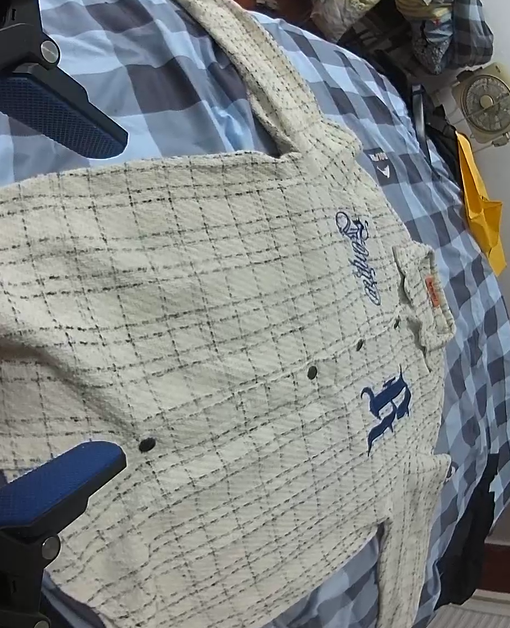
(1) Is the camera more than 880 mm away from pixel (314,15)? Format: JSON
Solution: {"result": true}
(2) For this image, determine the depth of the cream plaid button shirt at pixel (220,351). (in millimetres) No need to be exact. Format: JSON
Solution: {"result_mm": 344}
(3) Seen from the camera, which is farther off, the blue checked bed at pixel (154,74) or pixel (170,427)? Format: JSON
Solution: {"result": "blue checked bed at pixel (154,74)"}
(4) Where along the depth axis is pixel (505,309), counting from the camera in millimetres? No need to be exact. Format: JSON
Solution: {"result_mm": 921}
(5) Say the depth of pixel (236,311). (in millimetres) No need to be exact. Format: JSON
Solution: {"result_mm": 359}
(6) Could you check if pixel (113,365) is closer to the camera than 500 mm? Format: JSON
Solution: {"result": true}
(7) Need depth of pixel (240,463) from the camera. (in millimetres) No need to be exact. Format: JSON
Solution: {"result_mm": 334}
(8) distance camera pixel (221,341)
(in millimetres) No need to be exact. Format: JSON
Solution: {"result_mm": 347}
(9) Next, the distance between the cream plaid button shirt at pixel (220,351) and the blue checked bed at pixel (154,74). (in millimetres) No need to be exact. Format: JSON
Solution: {"result_mm": 360}
